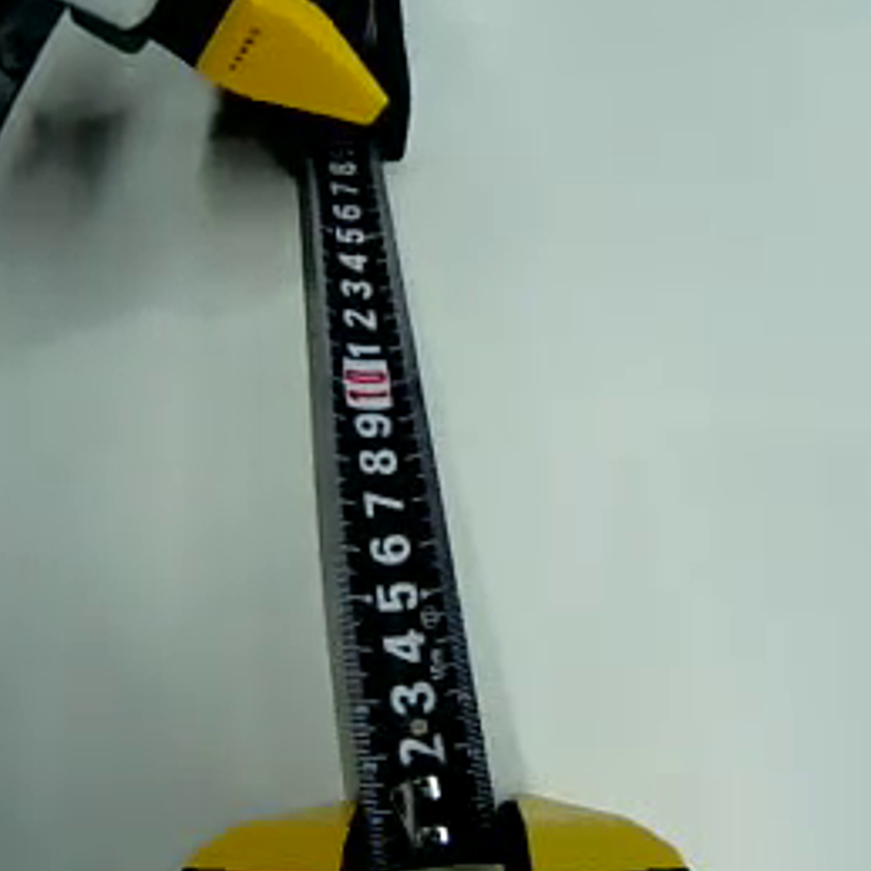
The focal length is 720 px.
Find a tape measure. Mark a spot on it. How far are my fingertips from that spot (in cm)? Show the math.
Where the fingertips would meet: pixel (436, 796), depth: about 12.5 cm
Tape measure: pixel (411, 734), depth: about 11.7 cm
Ahead = object depth - fingertip depth = 11.7 - 12.5 = -0.8 cm
Right of the fingertips: about -0.5 cm
Down from the fingertips: about -1.6 cm
Distance = sqrt(ahead^2 + right^2 + down^2) = sqrt((-0.8)^2 + (-0.5)^2 + (-1.6)^2) = 1.9 cm
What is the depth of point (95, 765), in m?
0.133
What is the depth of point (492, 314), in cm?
17.7
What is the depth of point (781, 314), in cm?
17.2
